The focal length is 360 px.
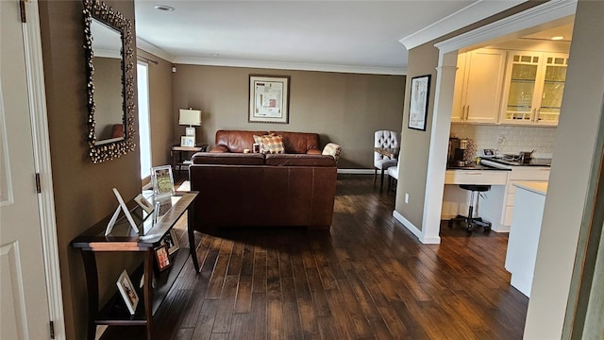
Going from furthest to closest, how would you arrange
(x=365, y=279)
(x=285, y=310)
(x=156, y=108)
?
(x=156, y=108), (x=365, y=279), (x=285, y=310)

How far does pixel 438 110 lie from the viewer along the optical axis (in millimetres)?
3729

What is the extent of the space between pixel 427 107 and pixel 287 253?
2222mm

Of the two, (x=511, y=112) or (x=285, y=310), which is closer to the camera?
(x=285, y=310)

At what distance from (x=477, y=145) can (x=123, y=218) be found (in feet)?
13.8

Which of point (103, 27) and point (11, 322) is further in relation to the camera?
point (103, 27)

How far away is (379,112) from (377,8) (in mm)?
4908

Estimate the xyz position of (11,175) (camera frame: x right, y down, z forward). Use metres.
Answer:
(-1.20, 0.02, 1.47)

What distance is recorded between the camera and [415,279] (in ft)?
10.2

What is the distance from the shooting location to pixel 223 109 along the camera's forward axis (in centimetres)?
748

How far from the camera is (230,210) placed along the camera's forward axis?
4.01 m

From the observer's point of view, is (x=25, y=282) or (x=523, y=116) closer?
(x=25, y=282)

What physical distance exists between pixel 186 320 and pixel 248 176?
1811mm

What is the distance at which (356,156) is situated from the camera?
7977 millimetres

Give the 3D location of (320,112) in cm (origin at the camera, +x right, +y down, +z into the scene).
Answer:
(40, -124, 772)

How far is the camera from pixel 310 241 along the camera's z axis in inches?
155

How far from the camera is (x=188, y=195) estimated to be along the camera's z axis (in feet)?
9.43

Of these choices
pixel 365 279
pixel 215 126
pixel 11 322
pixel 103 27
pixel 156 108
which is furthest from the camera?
pixel 215 126

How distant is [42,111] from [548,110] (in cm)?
506

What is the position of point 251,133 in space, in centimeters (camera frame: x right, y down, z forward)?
(-104, -75, 731)

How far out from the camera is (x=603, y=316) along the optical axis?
133cm

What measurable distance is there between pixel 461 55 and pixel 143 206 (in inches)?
149

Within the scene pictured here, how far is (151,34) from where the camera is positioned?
4797 mm
